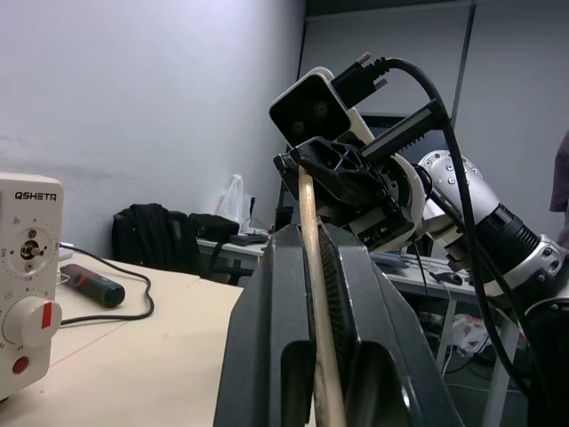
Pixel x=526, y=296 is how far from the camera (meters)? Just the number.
0.280

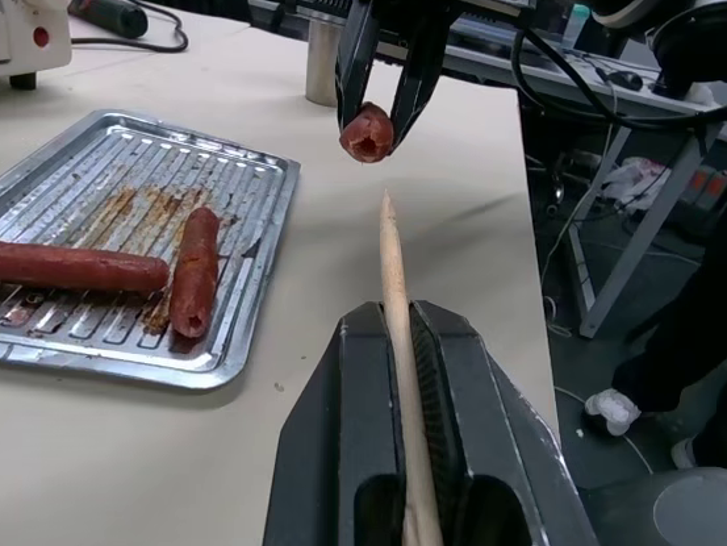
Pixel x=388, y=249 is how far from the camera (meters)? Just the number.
0.129

